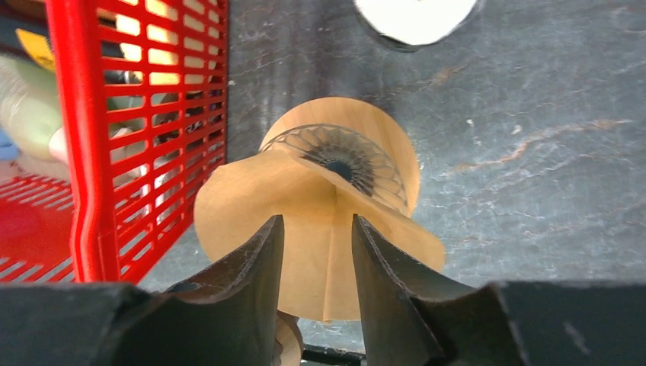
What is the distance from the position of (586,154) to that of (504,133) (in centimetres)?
8.3

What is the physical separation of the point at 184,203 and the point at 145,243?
2.50 inches

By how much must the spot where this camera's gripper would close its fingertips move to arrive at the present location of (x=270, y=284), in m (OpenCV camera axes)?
(-0.014, 0.015, -0.045)

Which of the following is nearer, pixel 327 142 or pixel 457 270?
pixel 327 142

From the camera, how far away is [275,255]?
4.65 inches

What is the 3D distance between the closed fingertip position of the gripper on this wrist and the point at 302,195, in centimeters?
2.9

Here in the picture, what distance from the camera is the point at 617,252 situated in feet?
1.17

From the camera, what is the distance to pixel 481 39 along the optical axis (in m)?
0.32

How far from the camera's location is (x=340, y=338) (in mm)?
453

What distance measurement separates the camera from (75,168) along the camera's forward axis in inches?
6.17

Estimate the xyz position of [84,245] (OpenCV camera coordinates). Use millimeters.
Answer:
(-124, 32, 170)

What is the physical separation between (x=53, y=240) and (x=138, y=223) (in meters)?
0.13

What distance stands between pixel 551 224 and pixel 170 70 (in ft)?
1.33

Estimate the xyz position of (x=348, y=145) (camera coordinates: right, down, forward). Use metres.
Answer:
(0.018, -0.026, 0.226)

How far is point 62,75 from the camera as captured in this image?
14.4 cm

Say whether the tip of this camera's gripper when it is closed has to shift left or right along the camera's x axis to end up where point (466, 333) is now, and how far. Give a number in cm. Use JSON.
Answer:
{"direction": "right", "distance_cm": 2.0}

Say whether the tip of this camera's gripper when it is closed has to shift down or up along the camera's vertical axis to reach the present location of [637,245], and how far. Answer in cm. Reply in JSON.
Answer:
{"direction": "down", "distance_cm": 4.8}

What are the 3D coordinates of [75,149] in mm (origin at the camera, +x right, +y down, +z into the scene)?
(-117, -16, 154)

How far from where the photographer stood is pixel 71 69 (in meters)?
0.14

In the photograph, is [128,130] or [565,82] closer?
[128,130]

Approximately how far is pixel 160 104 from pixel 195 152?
0.236 ft

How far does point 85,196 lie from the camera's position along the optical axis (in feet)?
0.53

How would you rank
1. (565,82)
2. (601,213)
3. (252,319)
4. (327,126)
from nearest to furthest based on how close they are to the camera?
(252,319)
(327,126)
(565,82)
(601,213)

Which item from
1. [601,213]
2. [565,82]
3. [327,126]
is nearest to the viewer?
[327,126]

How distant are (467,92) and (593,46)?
0.381ft

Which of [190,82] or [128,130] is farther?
[190,82]

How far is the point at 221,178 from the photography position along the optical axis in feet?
0.51
